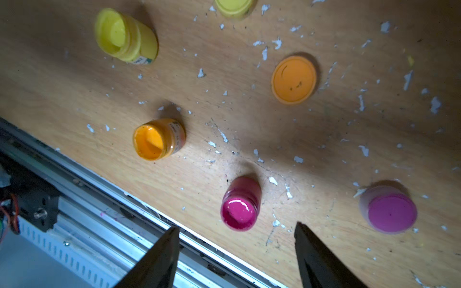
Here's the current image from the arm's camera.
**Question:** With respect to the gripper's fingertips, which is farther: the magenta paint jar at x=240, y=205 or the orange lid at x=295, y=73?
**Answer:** The orange lid

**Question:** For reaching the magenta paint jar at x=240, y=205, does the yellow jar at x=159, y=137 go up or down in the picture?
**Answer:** Down

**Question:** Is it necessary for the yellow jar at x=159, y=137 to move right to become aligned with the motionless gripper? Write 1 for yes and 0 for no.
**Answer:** 1

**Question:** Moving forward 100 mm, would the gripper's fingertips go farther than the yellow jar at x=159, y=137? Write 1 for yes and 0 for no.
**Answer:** 1

